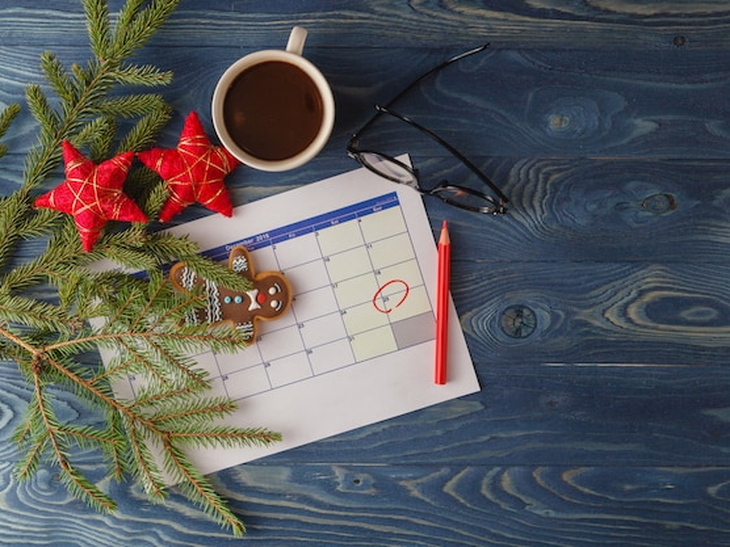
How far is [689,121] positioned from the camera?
82 cm

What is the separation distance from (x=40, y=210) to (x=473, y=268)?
50 cm

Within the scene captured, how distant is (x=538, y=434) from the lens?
837mm

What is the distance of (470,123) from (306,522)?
0.51 metres

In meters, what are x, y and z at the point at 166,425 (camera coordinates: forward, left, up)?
(0.79, 0.22, -0.17)

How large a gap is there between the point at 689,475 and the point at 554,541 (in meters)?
0.18

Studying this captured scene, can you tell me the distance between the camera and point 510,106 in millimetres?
824

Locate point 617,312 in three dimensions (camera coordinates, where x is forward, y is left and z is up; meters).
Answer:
(0.83, -0.30, -0.05)

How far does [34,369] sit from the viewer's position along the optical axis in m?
0.77

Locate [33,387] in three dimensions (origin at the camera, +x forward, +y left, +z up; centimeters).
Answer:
(83, 39, -14)

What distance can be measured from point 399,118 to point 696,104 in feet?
1.14

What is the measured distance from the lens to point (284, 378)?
0.83 m

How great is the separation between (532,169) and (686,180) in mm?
180

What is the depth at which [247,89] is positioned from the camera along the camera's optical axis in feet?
2.53

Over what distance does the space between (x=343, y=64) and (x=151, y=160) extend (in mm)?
246

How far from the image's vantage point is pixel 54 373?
79 cm

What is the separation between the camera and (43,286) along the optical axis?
0.83m

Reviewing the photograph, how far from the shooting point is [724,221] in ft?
2.71
